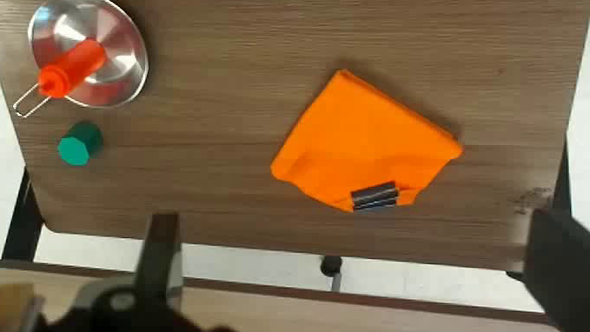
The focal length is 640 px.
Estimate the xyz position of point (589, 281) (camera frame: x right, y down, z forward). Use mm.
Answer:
(62, 24, 140)

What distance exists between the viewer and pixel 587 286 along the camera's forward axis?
14.1cm

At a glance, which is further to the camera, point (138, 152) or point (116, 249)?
point (116, 249)

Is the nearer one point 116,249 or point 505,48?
point 505,48

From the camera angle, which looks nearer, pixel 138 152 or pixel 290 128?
pixel 290 128

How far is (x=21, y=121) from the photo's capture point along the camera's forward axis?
2.583ft

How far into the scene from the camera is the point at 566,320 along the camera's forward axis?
14.9cm

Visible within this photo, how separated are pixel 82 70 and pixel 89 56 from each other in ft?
0.075

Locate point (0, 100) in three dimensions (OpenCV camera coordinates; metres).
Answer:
(-0.810, -0.181, 1.695)

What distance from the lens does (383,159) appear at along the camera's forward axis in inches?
26.93

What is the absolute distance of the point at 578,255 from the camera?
0.474 feet

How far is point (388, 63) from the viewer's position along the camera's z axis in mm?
654

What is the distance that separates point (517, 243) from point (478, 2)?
28.7 cm

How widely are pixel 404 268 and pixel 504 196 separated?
1.005 metres

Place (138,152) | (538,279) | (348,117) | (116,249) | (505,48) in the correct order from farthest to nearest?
(116,249)
(138,152)
(348,117)
(505,48)
(538,279)

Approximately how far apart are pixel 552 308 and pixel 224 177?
2.084 feet

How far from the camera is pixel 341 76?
652mm

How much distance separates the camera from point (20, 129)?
2.607 feet

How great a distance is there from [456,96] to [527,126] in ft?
0.253

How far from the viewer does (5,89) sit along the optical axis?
0.763 meters

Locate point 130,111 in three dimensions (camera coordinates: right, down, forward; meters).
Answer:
(-0.196, -0.065, 0.746)

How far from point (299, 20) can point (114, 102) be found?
0.787 feet

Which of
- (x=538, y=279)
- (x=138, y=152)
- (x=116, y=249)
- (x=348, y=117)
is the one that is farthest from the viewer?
(x=116, y=249)
